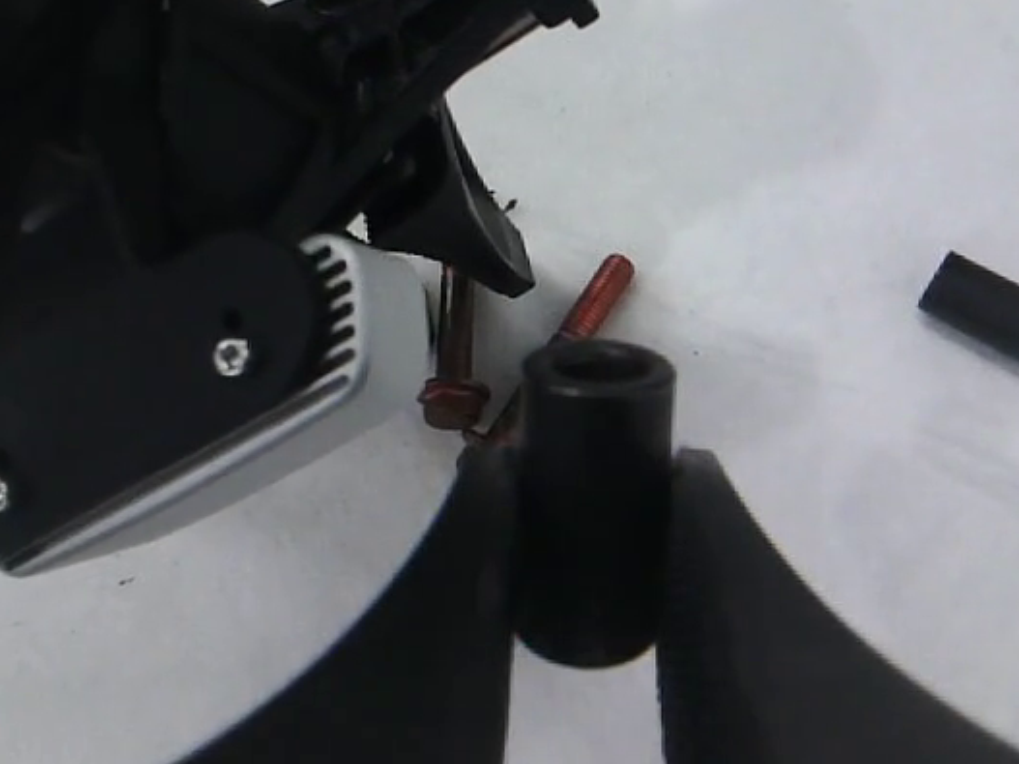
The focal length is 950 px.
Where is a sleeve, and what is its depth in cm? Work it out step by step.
Pixel: (594, 507)
Endpoints: (580, 668), (597, 339)
Apparent size = √((597 - 580)² + (668 - 339)²) = 329 px
True size ≈ 3.9 cm
Distance = focal length · true size / apparent size = 950 · 3.9 / 329 = 11.3 cm
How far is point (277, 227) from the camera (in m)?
0.170
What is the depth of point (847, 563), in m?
0.237
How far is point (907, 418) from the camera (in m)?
0.250
